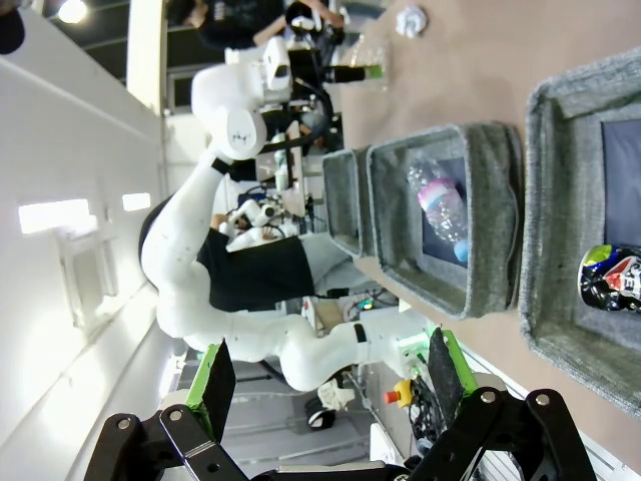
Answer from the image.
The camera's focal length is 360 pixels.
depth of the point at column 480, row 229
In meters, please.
I'd estimate 0.359m.
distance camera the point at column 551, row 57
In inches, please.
I'd estimate 10.9in.
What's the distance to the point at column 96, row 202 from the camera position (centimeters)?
Its depth is about 298.3cm.
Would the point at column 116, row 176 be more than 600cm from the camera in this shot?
No
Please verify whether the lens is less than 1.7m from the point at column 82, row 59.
No
